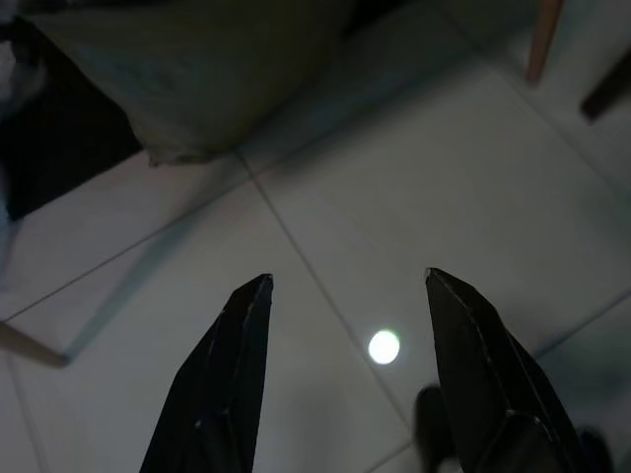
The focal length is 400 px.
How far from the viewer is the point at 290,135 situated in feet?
2.833

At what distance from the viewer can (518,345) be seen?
0.078 metres

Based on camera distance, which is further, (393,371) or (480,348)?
(393,371)

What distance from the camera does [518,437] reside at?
0.068m

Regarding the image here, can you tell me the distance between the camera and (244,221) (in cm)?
80.0

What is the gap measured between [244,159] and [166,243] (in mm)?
236

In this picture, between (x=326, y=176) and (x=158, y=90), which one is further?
(x=326, y=176)

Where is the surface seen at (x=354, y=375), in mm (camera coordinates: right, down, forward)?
(55, 230, 643)

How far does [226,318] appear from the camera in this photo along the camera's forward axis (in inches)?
3.43

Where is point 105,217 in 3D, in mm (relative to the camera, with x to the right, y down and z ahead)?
(-447, -31, 833)

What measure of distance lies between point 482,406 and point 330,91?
884mm

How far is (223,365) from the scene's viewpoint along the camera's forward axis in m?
0.076

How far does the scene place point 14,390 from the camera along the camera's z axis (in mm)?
706

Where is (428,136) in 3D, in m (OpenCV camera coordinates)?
(0.224, -0.199, 0.834)

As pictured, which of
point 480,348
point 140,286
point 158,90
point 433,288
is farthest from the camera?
point 140,286

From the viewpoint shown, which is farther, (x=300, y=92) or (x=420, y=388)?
(x=300, y=92)

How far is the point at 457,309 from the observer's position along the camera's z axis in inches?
3.61

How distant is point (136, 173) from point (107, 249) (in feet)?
0.575

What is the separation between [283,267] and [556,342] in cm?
47.6

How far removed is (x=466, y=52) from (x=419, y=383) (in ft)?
2.320

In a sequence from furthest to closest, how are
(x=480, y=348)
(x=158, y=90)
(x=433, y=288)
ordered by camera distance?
1. (x=158, y=90)
2. (x=433, y=288)
3. (x=480, y=348)

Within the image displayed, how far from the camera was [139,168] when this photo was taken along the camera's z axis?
34.29 inches

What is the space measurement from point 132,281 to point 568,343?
778 millimetres
